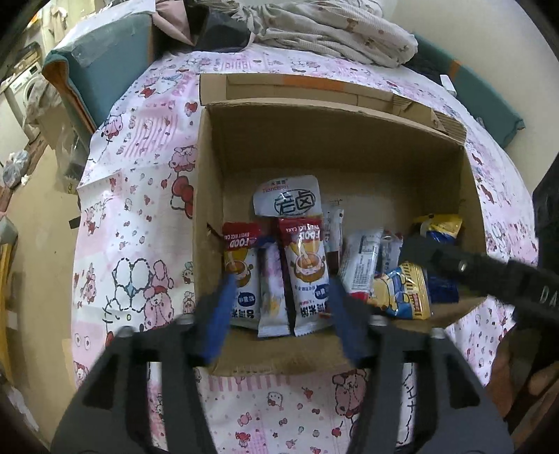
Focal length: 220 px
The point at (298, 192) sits 22.4 centimeters from the camera.
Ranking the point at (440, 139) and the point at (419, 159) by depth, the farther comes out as the point at (419, 159).
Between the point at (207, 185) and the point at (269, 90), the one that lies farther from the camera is the point at (269, 90).
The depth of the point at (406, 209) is 25.4 centimeters.
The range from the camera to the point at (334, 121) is 15.9 centimeters.
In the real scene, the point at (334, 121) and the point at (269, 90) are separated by 17.6 centimeters, point to point.
